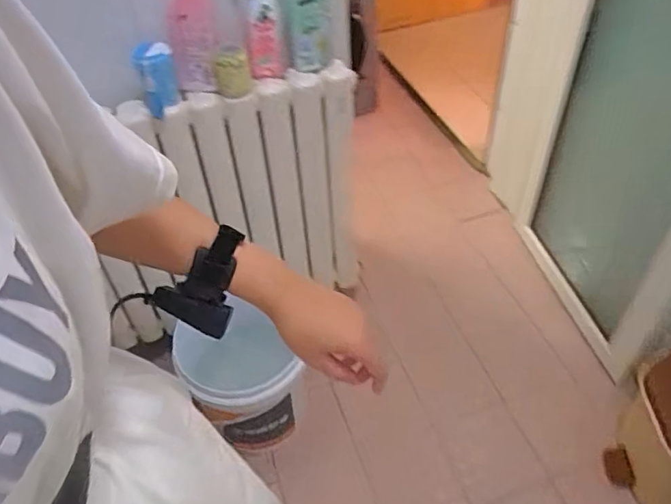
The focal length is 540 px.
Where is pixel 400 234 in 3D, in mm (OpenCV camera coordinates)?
(217, -64, 1835)

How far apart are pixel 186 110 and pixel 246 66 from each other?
0.16 meters

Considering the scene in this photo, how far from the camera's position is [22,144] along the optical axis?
23.5 cm

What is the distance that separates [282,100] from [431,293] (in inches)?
33.60

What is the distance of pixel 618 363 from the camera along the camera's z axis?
1.38 metres

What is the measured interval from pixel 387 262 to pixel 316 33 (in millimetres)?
896

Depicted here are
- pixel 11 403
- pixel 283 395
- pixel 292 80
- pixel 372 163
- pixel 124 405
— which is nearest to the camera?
pixel 11 403

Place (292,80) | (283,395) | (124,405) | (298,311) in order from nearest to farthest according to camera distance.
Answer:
(124,405) < (298,311) < (292,80) < (283,395)

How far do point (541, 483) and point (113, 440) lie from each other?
3.817 feet

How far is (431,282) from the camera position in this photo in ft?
5.59

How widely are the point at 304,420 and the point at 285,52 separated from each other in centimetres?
86.0

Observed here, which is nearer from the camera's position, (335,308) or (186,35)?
(335,308)

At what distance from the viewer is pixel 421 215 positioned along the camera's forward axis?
1.86m

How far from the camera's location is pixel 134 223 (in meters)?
0.45

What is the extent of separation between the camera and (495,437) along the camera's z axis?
1.37 meters

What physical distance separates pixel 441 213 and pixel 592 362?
2.167 ft

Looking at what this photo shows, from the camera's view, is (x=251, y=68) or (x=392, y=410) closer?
(x=251, y=68)

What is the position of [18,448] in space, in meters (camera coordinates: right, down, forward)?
(-0.130, 0.080, 0.226)

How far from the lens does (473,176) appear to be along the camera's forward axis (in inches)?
76.75

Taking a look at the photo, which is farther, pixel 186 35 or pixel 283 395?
pixel 283 395

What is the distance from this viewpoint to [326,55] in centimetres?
105.4

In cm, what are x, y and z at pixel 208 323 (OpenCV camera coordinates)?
(-11.4, 6.2, 48.7)

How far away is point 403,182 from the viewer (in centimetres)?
195.8
